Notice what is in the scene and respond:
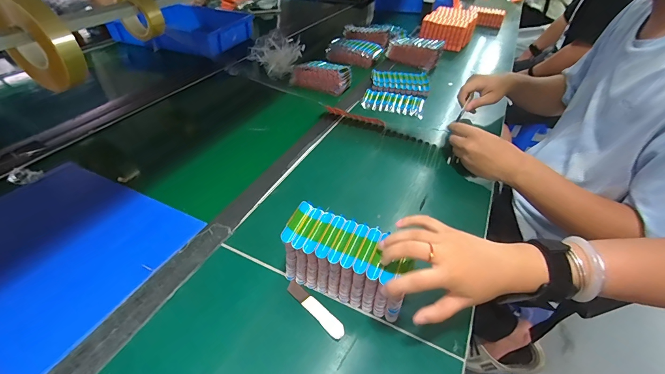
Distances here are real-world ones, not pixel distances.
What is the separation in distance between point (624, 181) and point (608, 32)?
0.553 m

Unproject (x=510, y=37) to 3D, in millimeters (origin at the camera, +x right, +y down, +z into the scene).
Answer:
(992, -831, 1763)

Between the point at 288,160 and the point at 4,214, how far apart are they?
1.514ft

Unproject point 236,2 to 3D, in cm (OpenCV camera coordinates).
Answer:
(-49.2, -94.5, 162.2)

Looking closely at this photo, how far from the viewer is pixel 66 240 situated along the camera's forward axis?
18.98 inches

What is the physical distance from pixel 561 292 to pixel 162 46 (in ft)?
4.171

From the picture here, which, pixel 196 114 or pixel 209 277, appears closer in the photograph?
pixel 209 277

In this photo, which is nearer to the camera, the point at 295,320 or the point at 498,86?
the point at 295,320

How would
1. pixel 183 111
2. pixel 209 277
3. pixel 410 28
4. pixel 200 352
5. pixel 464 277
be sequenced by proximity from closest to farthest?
pixel 464 277 < pixel 200 352 < pixel 209 277 < pixel 183 111 < pixel 410 28

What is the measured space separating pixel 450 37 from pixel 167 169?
112.2 centimetres

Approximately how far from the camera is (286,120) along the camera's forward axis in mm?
942

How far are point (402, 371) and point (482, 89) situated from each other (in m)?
0.662

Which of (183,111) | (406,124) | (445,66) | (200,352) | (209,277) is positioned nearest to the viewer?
(200,352)

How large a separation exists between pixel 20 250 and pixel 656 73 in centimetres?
98.3

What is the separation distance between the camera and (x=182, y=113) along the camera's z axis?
914 millimetres

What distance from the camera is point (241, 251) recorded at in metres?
0.453

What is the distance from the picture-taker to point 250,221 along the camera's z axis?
19.57 inches

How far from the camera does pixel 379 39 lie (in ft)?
3.723

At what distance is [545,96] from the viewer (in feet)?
2.670

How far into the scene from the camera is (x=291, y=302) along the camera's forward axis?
1.293ft

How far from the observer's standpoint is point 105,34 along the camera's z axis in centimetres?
112.4

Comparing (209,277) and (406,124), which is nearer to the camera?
(209,277)

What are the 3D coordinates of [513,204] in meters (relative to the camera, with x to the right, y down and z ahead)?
(0.400, 0.038, 0.699)
